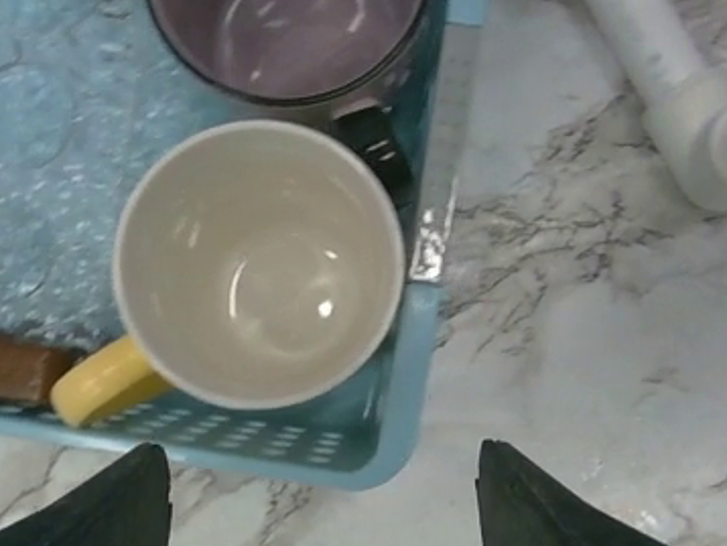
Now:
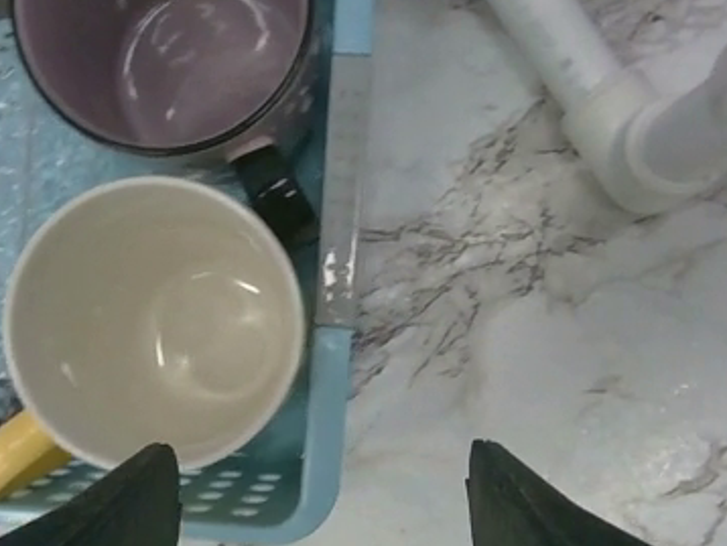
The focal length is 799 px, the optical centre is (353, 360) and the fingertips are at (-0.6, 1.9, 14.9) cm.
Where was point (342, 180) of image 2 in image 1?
[445, 144]
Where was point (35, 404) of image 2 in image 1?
[137, 330]
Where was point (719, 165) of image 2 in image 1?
out of view
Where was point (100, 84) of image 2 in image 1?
[208, 34]
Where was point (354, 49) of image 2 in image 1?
[467, 20]
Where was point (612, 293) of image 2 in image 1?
[675, 287]
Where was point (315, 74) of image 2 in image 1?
[418, 48]
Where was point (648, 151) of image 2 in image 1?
out of view
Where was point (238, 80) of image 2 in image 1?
[333, 50]
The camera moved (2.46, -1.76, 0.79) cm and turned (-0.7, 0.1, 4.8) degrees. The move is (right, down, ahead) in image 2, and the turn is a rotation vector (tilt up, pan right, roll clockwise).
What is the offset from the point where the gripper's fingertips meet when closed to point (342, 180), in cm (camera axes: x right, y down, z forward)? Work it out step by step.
In image 1: (445, 144)
Lens distortion: small
With the camera's turn undone = (445, 144) rotated by (0.7, -0.1, -4.8) degrees = (425, 127)
Shift in x = 425 - 342 = 83 px
Pixels from centre = 425 - 353 = 72 px
Depth = (focal length · move right - pixels from centre · move ahead) / shift = (799 · 2.46 - 72 · 0.79) / 83 = (1965.54 - 56.88) / 83 = 1908.66 / 83 = 23.0 cm
Right of the camera = (x - centre x) · depth / focal length = (342 - 353) · 23.0 / 799 = -0.3 cm
Down from the camera = (y - centre y) · depth / focal length = (180 - 360) · 23.0 / 799 = -5.2 cm
From the fingertips = (right, down, depth) - fingertips = (-0.3, -5.2, 23.0) - (-0.6, 1.9, 14.9) = (0.3, -7.1, 8.1) cm
Between the fingers? no
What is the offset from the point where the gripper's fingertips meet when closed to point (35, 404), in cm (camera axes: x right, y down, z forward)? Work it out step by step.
In image 1: (137, 330)
Lens distortion: small
With the camera's turn undone = (137, 330) rotated by (0.7, -0.1, -4.8) degrees = (133, 338)
Shift in x = 133 - 35 = 98 px
Pixels from centre = 133 - 353 = -220 px
Depth = (focal length · move right - pixels from centre · move ahead) / shift = (799 · 2.46 - (-220) · 0.79) / 98 = (1965.54 - (-173.8)) / 98 = 2139.34 / 98 = 21.8 cm
Right of the camera = (x - centre x) · depth / focal length = (35 - 353) · 21.8 / 799 = -8.7 cm
Down from the camera = (y - centre y) · depth / focal length = (404 - 360) · 21.8 / 799 = 1.2 cm
From the fingertips = (right, down, depth) - fingertips = (-8.7, 1.2, 21.8) - (-0.6, 1.9, 14.9) = (-8.1, -0.7, 6.9) cm
Between the fingers? no
